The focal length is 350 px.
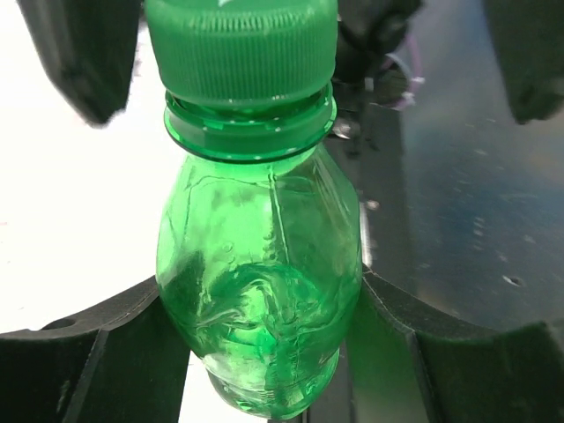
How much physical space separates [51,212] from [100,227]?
0.043 m

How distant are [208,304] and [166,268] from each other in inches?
0.58

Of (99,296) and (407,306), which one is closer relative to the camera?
(407,306)

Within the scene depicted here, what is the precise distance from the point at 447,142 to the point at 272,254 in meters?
0.451

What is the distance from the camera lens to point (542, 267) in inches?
16.87

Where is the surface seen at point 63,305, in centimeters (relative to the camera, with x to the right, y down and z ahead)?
(-18.4, 7.5, 28.5)

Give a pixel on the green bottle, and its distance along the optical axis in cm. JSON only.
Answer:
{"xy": [260, 299], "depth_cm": 7.8}

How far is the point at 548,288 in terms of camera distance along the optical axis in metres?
0.420

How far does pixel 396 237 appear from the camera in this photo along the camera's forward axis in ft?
1.266

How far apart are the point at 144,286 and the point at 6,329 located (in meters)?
0.255

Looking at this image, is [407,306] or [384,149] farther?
[384,149]

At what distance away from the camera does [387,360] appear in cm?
7.7

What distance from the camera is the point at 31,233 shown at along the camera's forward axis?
29.6 cm

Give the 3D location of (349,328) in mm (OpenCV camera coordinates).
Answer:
(22, 38, 118)

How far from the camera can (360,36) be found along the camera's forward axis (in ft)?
1.102

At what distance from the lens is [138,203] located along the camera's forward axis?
1.077 ft

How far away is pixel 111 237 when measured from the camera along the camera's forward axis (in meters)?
0.312
